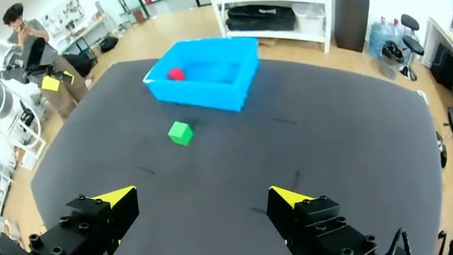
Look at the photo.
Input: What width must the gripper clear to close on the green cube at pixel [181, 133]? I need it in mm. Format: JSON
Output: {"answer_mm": 43}
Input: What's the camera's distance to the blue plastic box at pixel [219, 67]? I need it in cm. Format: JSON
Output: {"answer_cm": 44.2}
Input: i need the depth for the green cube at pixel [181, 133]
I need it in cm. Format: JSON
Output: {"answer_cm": 32.0}
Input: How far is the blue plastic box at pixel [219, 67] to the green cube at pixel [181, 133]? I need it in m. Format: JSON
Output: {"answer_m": 0.218}
